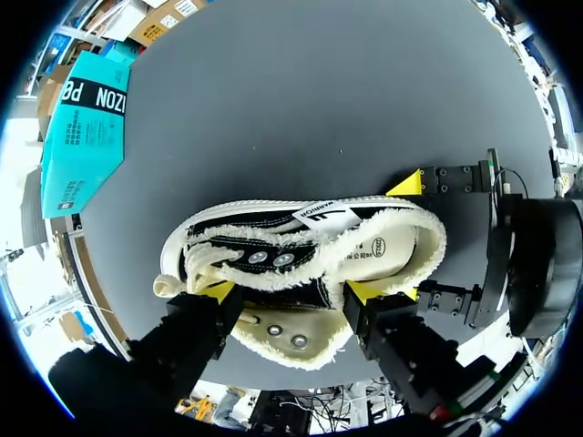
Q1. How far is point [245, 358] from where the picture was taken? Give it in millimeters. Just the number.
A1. 218

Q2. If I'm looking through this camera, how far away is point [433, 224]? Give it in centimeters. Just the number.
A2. 11.1

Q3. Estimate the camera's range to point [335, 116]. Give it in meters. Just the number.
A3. 0.159

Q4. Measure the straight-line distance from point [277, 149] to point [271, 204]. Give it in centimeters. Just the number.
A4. 5.5

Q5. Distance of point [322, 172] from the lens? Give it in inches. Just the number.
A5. 6.6

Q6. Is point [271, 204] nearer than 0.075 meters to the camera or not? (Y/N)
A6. N.

